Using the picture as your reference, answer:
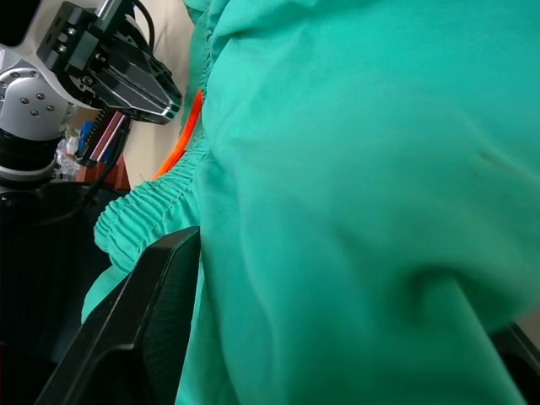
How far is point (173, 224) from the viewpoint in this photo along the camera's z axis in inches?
4.91

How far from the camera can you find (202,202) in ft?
0.35

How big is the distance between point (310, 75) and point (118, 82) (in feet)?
0.36

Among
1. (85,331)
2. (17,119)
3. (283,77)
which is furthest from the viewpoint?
(17,119)

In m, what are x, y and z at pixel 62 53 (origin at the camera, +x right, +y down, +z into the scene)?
(-0.106, -0.076, 0.167)

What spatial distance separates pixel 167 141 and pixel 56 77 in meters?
0.10

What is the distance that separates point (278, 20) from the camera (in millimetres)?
116

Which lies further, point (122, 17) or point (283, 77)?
point (122, 17)

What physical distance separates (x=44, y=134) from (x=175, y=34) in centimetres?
14.7

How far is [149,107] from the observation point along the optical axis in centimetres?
14.4

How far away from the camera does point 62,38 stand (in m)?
0.17

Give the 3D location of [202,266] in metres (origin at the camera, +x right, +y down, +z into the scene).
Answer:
(-0.019, 0.018, 0.093)

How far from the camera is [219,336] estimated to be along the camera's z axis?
84 mm

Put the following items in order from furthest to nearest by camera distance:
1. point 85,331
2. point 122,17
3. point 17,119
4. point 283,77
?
point 17,119
point 122,17
point 283,77
point 85,331

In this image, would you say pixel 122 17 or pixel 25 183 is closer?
pixel 122 17

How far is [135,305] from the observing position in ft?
0.21

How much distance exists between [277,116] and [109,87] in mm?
113

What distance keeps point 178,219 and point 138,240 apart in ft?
0.06

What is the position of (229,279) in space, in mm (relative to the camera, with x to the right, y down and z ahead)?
(-11, 20, 85)

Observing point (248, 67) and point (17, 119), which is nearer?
point (248, 67)

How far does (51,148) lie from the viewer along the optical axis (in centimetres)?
30.6

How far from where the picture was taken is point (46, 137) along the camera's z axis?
0.29 meters

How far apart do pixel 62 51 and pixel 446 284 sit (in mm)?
198
